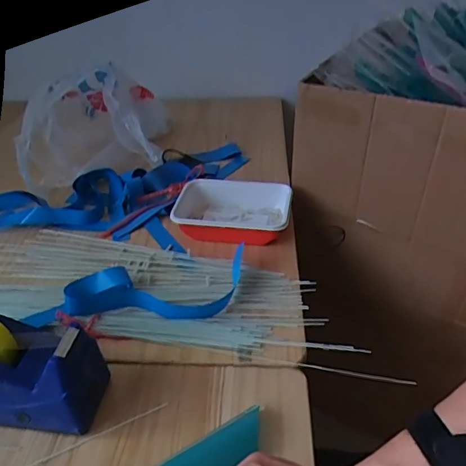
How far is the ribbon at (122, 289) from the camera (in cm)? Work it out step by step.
Opposite edges: (22, 319), (238, 281)
Actual size ≈ 27.3 cm
Size in the image = √((238 − 22)² + (319 − 281)²) = 219 px
Focal length ≈ 440 px
Distance = focal length × actual size ÷ size in the image = 440 × 27.3 ÷ 219 = 54.8 cm
